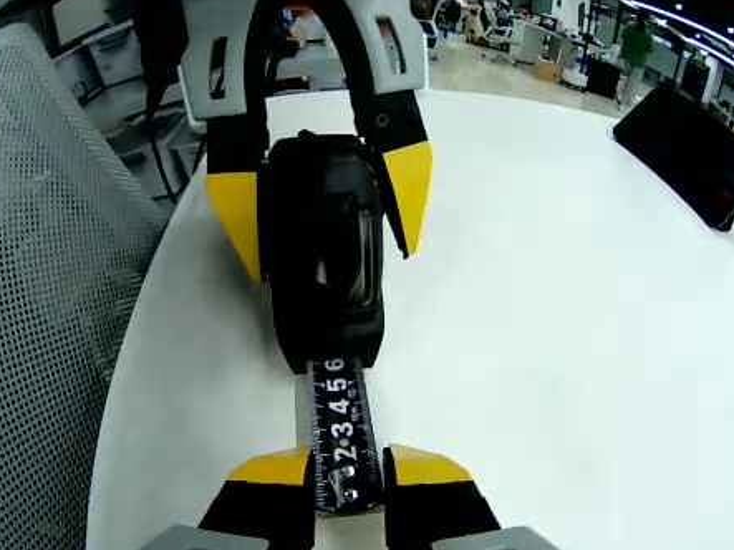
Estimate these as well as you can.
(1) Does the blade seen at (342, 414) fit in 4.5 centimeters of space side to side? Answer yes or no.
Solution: Yes.
